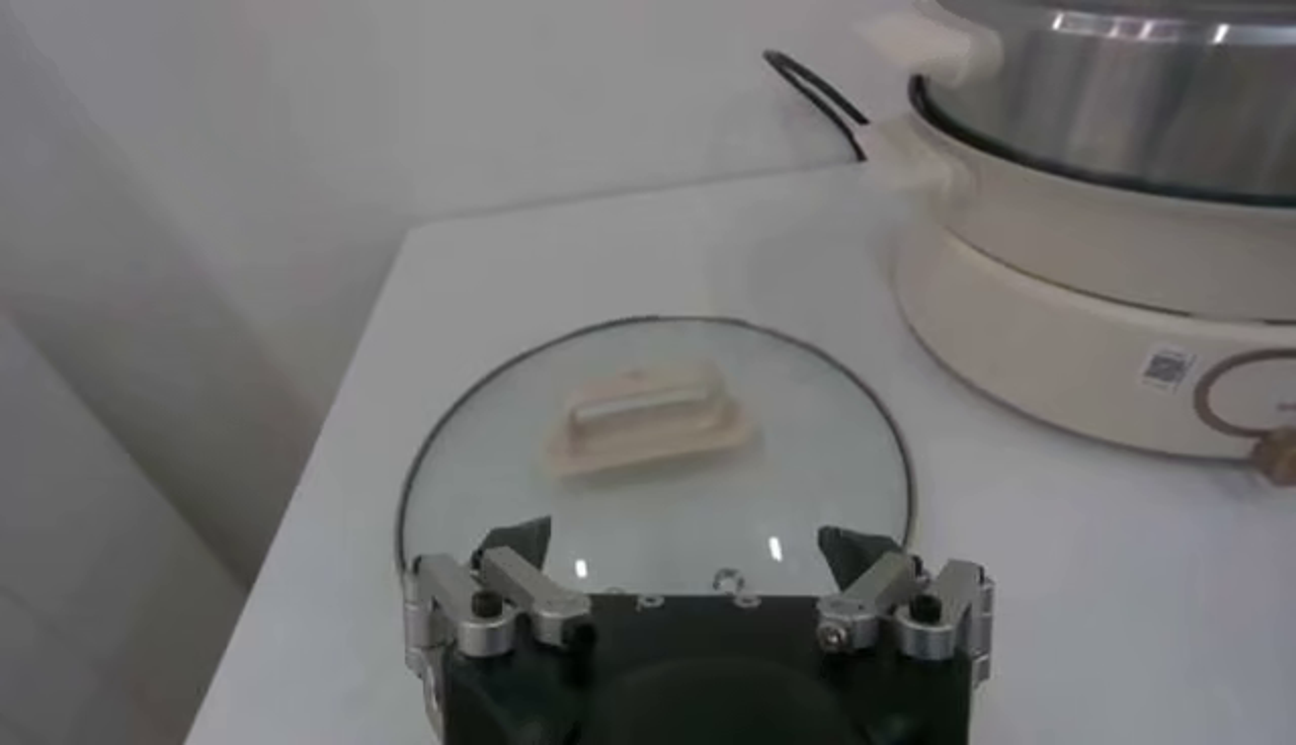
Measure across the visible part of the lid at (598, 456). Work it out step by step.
Real span ≈ 27.6 cm
Opposite edges: (418, 456), (906, 456)
Span in pixels = 906 - 418 = 488 px
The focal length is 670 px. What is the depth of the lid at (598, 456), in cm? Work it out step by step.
Depth = focal length × real span / span in pixels = 670 × 27.6 / 488 = 37.9 cm
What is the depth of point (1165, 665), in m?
0.265
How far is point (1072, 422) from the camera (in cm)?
34.6
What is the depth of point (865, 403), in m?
0.386
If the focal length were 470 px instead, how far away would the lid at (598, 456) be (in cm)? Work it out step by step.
Depth = focal length × real span / span in pixels = 470 × 27.6 / 488 = 26.6 cm
